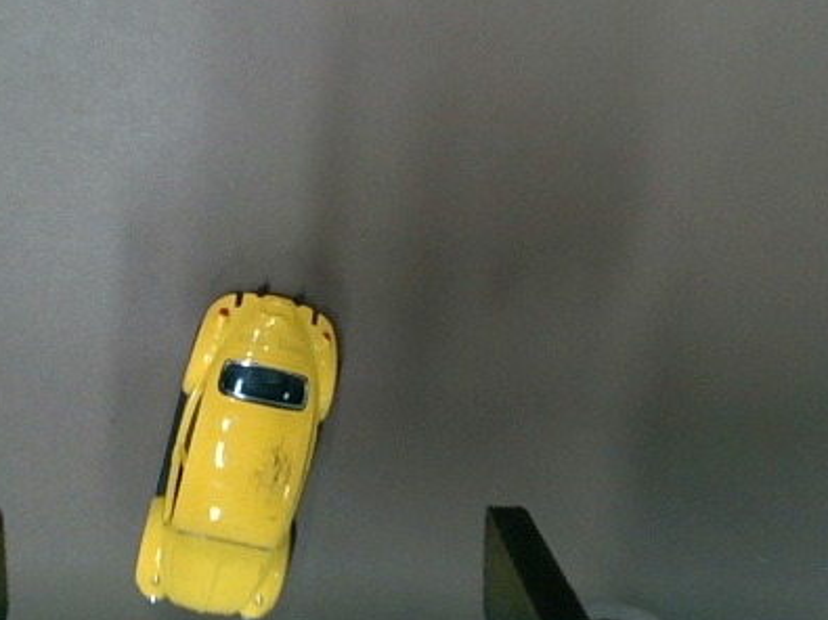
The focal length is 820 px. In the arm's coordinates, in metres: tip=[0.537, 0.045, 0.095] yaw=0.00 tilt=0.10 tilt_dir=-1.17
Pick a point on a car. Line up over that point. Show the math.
Car: pixel (260, 375)
Going straight down, the gripper lands at: (252, 389)
Offset right in the image ≈ 0.002 m
Offset up in the image ≈ 0.003 m
Image right, in the arm's axes = (cos(yaw), sin(yaw)) = (cos(0.00), sin(0.00)) = (1.000, 0.000)
Image up, in the arm's axes = (-sin(yaw), cos(yaw)) = (0.000, 1.000)
Move = offset right · image right + offset up · image up = 0.002 · (1.000, 0.000) + 0.003 · (0.000, 1.000) = (0.002, 0.003) m
Target = tip + move = (0.537, 0.045) + (0.002, 0.003) = (0.539, 0.048) m
Length of the move = √(0.002² + 0.003²) = 0.004 m
Lined up before moving (within 0.02 m)? 0.004 < 0.02, so yes
